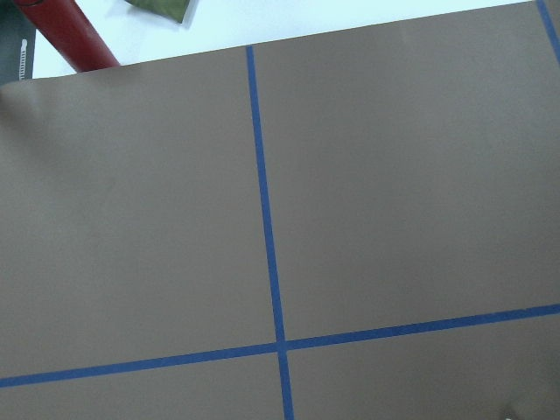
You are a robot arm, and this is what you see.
**Question:** Let me check the distance from the spot at (61, 343) to the spot at (56, 219).
[a] 7 cm
[b] 15 cm
**Answer:** b

**Question:** Let me check the distance from the spot at (304, 41) to the spot at (528, 135).
[a] 16 cm
[b] 9 cm
[c] 5 cm
[d] 31 cm
**Answer:** d

**Question:** Let me check the distance from the spot at (243, 270) to the spot at (375, 56).
[a] 159 cm
[b] 72 cm
[c] 348 cm
[d] 33 cm
**Answer:** d

**Question:** Please determine whether the spot at (375, 56) is closer to the camera than the spot at (535, 290).
[a] No
[b] Yes
**Answer:** a

**Question:** Let me know the depth of the spot at (61, 343).
[a] 74 cm
[b] 47 cm
**Answer:** b

**Question:** distance from camera to the spot at (304, 41)?
[a] 254 cm
[b] 119 cm
[c] 56 cm
[d] 544 cm
**Answer:** c

